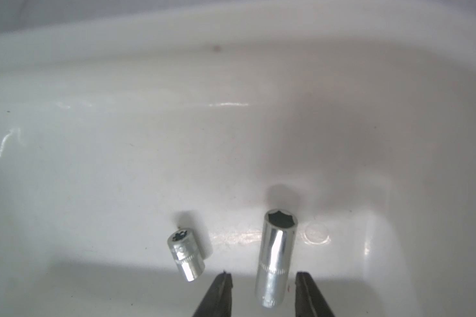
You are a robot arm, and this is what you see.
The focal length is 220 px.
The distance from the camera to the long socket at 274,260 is 10.6 centimetres.
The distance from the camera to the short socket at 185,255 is 12.6 centimetres.
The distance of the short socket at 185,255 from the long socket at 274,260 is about 5.5 centimetres.
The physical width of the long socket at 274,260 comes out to 1.6 centimetres.
